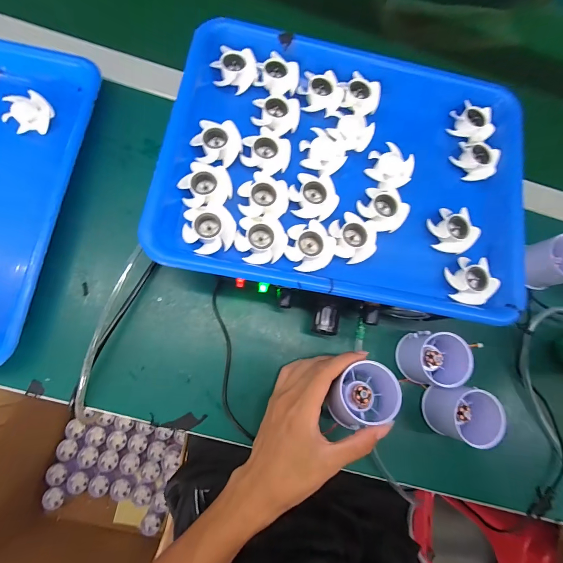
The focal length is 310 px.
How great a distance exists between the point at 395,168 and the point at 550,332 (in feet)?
0.882

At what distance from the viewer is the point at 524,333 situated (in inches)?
13.73

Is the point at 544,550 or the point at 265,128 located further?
the point at 544,550

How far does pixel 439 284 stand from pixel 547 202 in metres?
0.367

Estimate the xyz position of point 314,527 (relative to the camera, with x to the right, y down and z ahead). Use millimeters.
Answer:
(42, 318, 406)

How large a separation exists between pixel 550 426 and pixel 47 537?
114.7 centimetres

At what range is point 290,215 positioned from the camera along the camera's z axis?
29.2 centimetres

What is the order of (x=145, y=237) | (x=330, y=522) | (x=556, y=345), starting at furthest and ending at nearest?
(x=330, y=522)
(x=556, y=345)
(x=145, y=237)

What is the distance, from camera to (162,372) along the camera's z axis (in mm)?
316

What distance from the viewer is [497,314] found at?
0.910 feet

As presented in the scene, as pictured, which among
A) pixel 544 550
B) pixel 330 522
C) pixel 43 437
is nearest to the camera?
pixel 330 522

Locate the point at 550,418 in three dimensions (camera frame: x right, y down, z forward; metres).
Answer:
(0.295, 0.150, 0.343)

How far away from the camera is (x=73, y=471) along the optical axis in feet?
2.813

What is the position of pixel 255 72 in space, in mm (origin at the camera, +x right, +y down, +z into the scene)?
(-26, -207, 310)

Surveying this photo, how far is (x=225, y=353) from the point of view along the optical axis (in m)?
0.324

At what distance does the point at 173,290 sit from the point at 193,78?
0.206m

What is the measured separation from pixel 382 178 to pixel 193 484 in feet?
1.408

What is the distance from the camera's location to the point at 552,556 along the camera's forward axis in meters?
0.573

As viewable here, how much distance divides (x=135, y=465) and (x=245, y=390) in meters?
0.788

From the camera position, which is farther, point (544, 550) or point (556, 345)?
point (544, 550)

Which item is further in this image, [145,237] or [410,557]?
[410,557]

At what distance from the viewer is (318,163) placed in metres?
0.294

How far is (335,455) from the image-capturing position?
0.847 feet
